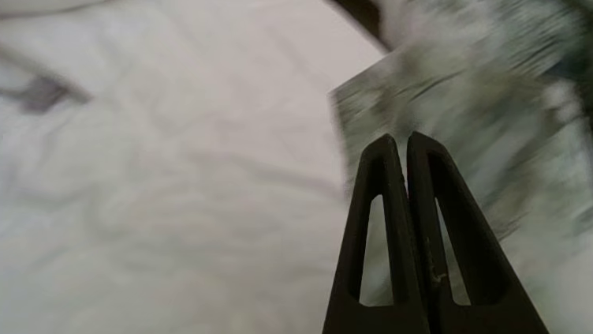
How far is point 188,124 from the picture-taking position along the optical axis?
70.5cm

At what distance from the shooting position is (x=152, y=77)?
76.3 cm

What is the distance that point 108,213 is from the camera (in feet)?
1.906

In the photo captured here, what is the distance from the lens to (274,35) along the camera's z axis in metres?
0.895

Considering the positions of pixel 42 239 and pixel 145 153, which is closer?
pixel 42 239

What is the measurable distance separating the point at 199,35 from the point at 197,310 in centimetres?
49.7

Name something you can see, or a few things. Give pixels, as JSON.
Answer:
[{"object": "shirt", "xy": [506, 40]}]

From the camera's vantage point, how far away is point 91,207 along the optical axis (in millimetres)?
585

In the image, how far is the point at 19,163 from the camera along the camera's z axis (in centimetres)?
61.7

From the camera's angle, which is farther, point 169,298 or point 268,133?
point 268,133

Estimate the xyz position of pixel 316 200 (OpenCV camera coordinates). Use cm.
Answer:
(2.6, 4.3, 63.6)

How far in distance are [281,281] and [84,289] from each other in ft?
0.628

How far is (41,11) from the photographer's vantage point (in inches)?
31.98

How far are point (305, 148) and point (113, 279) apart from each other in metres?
0.296

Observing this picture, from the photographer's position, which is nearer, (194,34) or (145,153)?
(145,153)

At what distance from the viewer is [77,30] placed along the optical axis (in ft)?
2.665

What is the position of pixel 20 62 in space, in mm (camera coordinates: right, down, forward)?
(-369, -139, 728)

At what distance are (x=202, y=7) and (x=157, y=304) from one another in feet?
1.907
